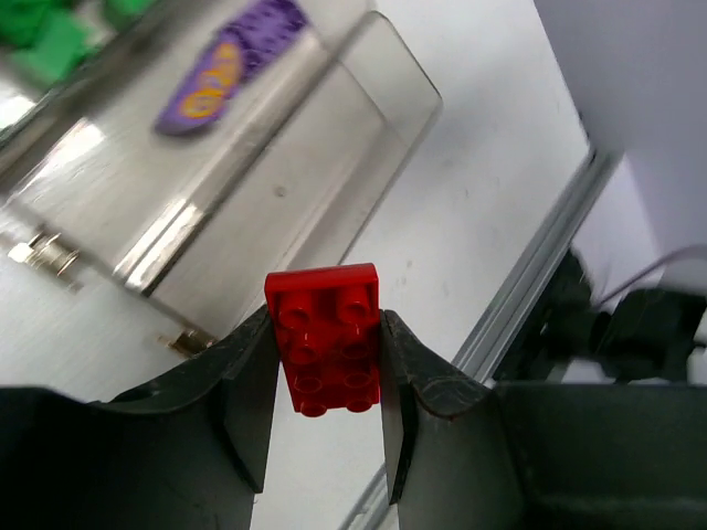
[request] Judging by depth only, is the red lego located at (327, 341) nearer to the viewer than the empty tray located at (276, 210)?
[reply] Yes.
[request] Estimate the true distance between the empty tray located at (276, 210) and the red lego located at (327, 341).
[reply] 0.180 metres.
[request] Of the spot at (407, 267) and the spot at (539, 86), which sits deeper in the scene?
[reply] The spot at (539, 86).
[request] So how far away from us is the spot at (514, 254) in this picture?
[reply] 0.459 metres.
